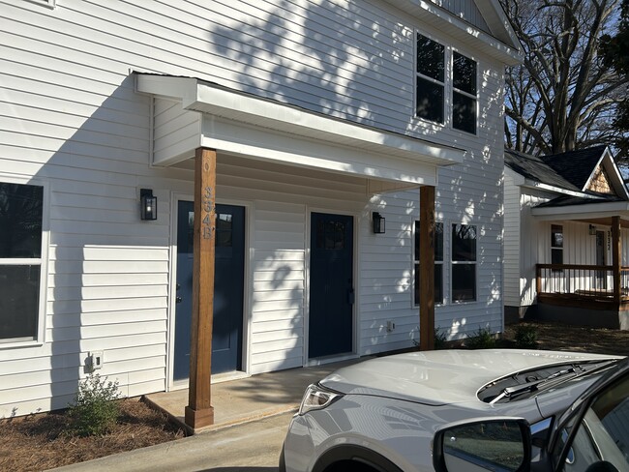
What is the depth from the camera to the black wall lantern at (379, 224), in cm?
794.9
